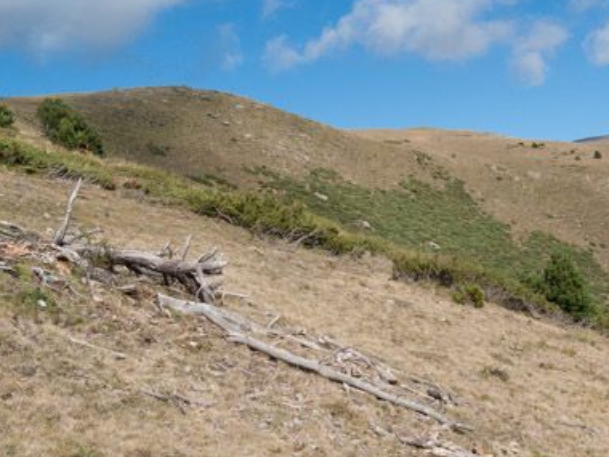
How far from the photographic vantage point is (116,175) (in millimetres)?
28206

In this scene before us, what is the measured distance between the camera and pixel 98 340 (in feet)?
38.0

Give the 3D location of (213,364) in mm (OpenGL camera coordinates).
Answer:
(-1646, -2557, -11965)

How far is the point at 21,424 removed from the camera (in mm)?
8838

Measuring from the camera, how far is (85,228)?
19.1 meters

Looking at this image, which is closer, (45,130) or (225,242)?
(225,242)

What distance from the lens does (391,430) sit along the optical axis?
11.2 m

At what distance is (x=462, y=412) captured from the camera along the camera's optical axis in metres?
12.5

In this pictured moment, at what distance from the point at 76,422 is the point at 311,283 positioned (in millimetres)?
10742

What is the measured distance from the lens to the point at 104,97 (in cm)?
7037

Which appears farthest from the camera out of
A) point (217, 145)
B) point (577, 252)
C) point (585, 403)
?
point (217, 145)

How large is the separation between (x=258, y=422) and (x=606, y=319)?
20515mm

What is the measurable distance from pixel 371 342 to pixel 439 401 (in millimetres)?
2815

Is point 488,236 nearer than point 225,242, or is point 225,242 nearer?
point 225,242

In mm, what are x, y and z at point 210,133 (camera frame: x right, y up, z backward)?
(-8745, 9030, -61658)

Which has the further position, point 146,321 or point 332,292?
point 332,292

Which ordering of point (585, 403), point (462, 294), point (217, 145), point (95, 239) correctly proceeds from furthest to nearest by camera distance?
point (217, 145), point (462, 294), point (95, 239), point (585, 403)

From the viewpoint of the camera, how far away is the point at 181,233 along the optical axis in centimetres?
2160

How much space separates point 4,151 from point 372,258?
15.3 meters

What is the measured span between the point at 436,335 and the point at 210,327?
689 cm

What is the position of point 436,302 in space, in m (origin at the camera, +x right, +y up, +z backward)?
(4.47, -2.48, -20.64)

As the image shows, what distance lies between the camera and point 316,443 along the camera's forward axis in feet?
33.7

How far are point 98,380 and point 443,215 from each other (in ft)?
152
